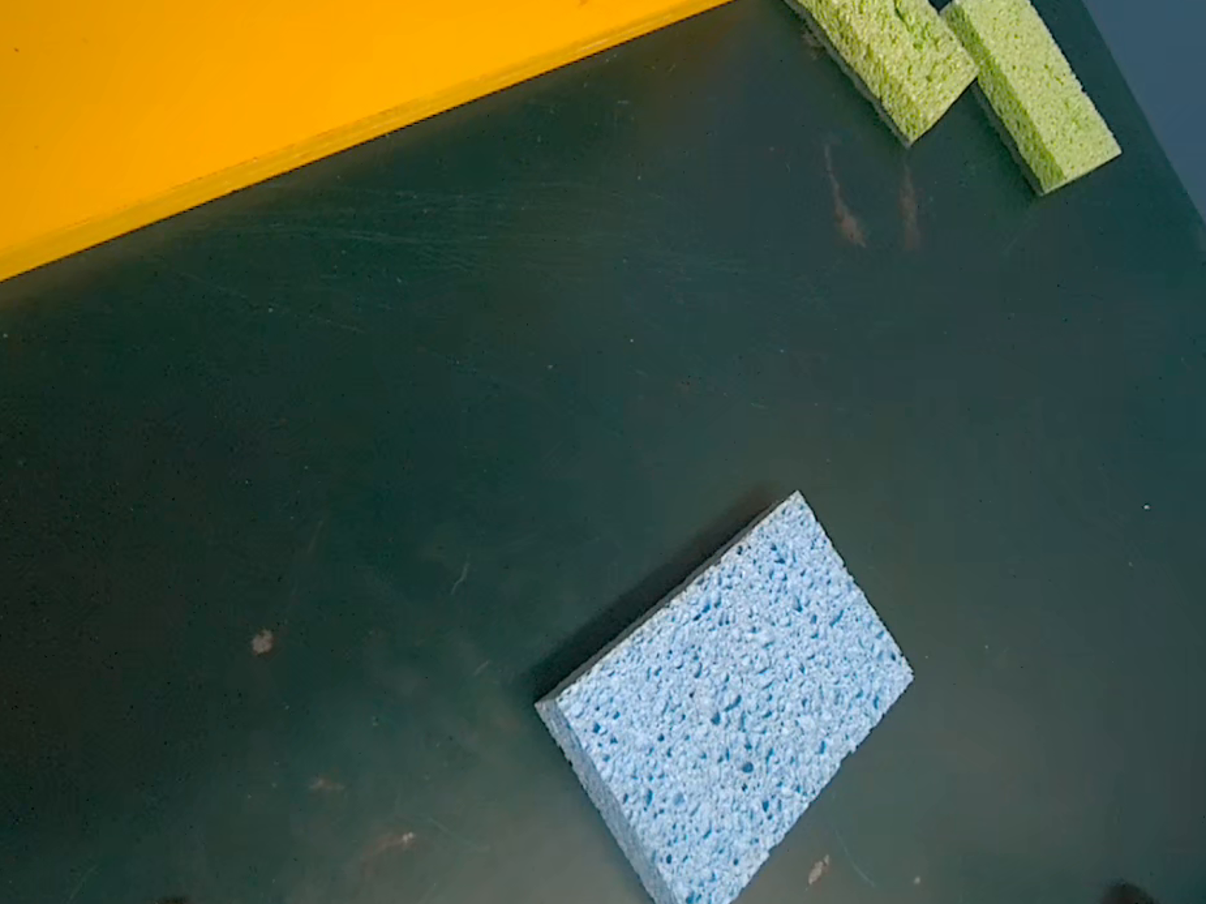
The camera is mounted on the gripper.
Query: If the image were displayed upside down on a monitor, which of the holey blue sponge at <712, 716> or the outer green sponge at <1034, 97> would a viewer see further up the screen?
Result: The holey blue sponge
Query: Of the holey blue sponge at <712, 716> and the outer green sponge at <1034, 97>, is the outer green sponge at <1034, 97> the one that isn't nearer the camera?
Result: Yes
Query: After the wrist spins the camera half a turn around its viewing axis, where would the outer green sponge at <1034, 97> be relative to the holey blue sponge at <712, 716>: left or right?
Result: Left
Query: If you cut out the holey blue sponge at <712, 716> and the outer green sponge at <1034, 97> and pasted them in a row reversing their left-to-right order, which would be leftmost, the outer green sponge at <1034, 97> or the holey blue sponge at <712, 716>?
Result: The outer green sponge
